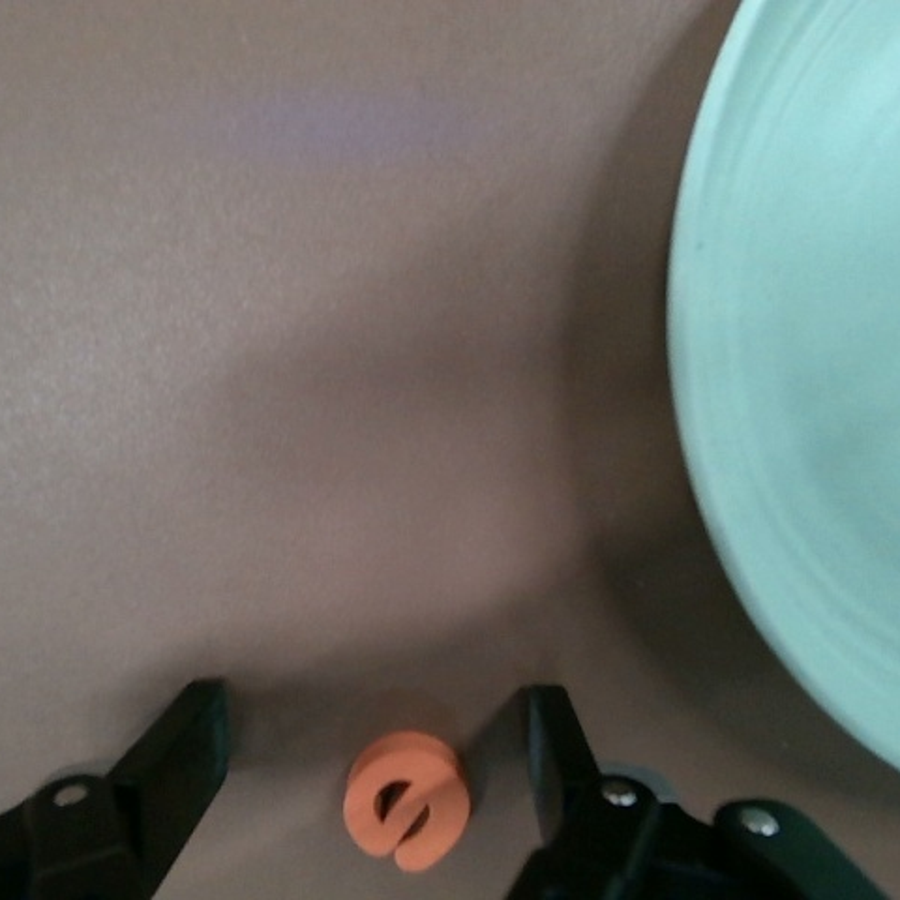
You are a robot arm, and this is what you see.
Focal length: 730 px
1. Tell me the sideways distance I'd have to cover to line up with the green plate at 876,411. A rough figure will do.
The side-to-side move that centers the gripper on the green plate at 876,411 is 10 centimetres to the right.
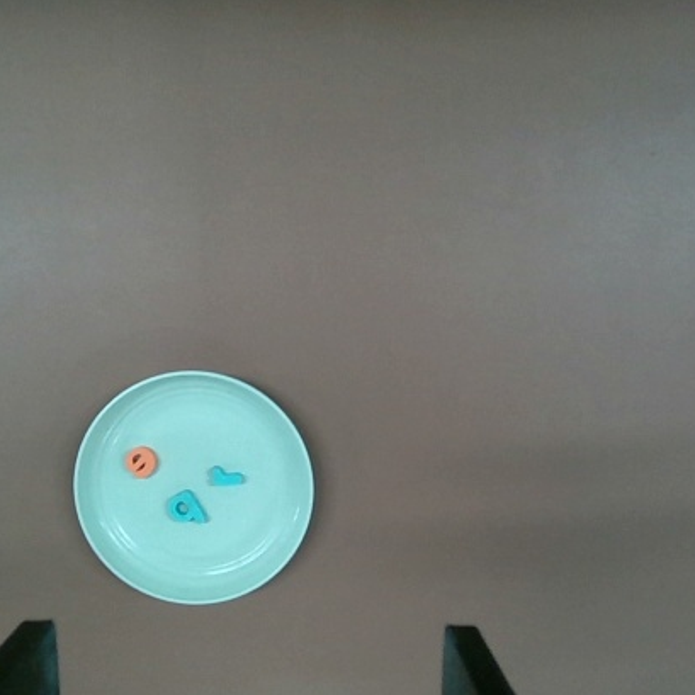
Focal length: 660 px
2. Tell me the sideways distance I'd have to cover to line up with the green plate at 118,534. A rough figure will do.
The side-to-side move that centers the gripper on the green plate at 118,534 is 14 centimetres to the left.
